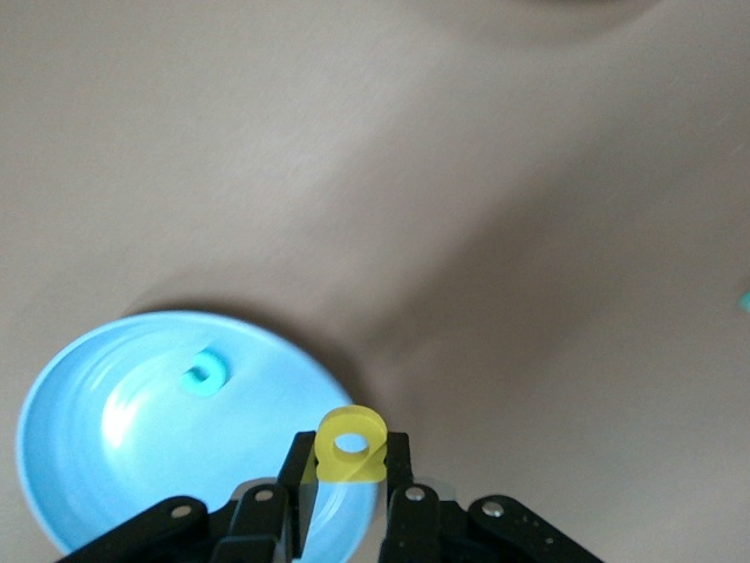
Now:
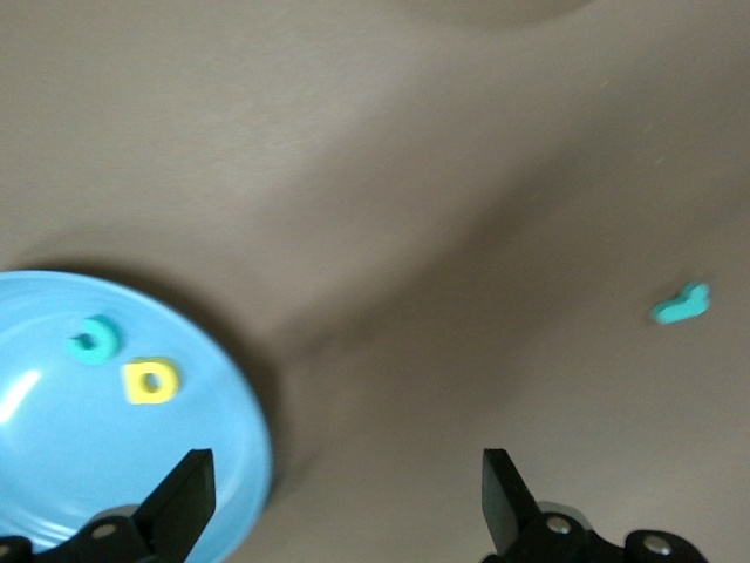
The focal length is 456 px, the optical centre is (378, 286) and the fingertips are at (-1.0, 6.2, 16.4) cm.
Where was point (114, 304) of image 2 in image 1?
[220, 335]
